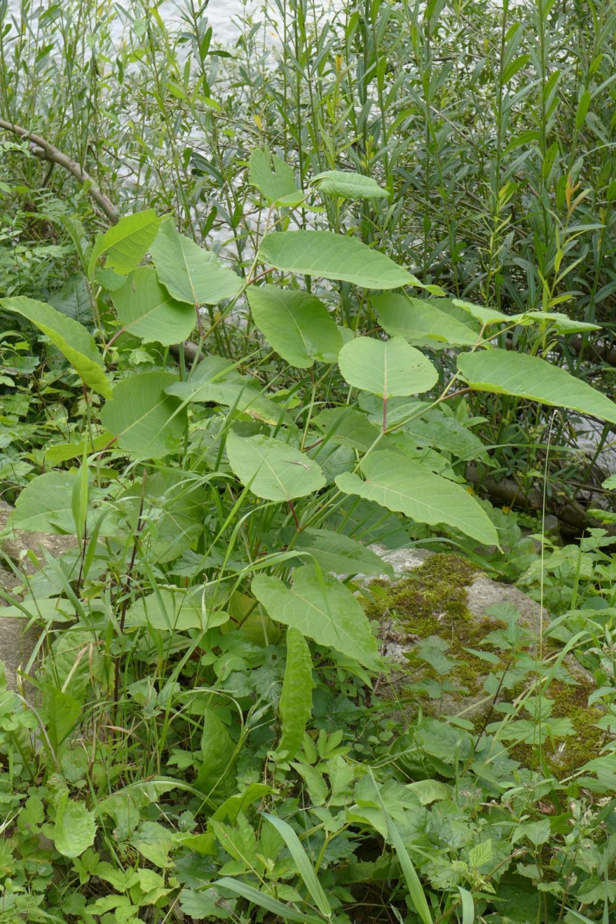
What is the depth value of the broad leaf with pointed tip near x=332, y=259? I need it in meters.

About 1.706 meters

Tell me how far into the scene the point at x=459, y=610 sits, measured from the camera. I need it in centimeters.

About 191.8 centimeters

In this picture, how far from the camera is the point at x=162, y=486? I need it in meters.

About 1.691 meters

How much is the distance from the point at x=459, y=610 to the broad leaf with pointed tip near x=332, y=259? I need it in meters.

About 0.577 meters

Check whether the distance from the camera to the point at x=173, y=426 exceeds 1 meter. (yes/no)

Yes

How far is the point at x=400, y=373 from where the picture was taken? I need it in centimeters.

About 161.0 centimeters

